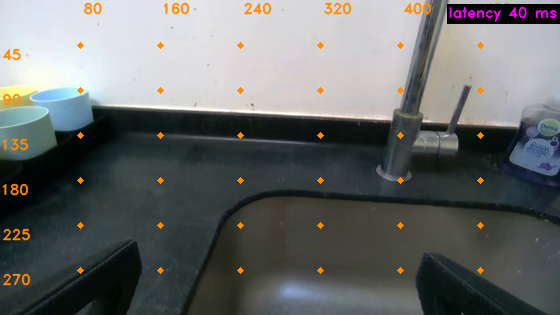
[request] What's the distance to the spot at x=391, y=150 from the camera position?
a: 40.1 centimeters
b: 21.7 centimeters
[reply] a
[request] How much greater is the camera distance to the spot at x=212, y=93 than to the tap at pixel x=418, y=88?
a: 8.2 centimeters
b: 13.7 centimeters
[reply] b
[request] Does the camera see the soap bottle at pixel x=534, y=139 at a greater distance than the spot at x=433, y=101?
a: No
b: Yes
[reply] a
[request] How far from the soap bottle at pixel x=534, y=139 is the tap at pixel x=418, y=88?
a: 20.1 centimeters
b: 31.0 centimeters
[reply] a
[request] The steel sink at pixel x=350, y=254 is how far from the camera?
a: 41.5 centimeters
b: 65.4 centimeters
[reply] a
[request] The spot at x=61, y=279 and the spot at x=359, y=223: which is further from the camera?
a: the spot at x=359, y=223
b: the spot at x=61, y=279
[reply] a
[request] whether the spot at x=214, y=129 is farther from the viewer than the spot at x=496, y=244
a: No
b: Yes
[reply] b
